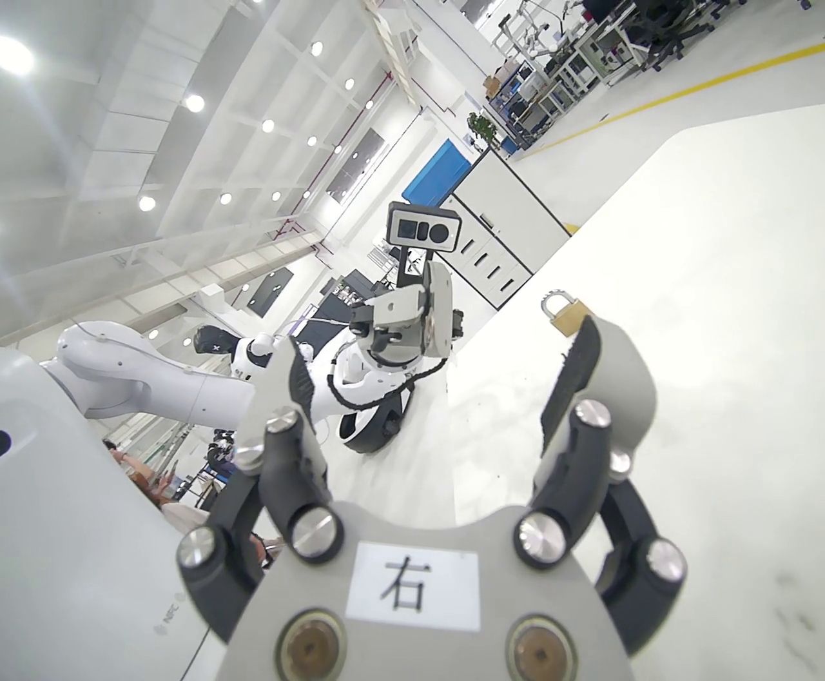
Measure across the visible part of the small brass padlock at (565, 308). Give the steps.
Actual size ~ 3.9 cm
Endpoints: (552, 324), (574, 298)
Apparent size = sqrt((574 - 552)**2 + (324 - 298)**2) = 34 px
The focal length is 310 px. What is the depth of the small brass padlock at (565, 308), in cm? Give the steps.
Depth = focal length * actual size / apparent size = 310 * 3.9 / 34 = 35.6 cm
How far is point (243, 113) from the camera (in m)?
3.879
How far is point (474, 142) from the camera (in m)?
5.761
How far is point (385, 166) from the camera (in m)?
5.927
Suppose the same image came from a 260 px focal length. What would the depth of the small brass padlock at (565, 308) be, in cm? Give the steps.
Depth = focal length * actual size / apparent size = 260 * 3.9 / 34 = 29.8 cm
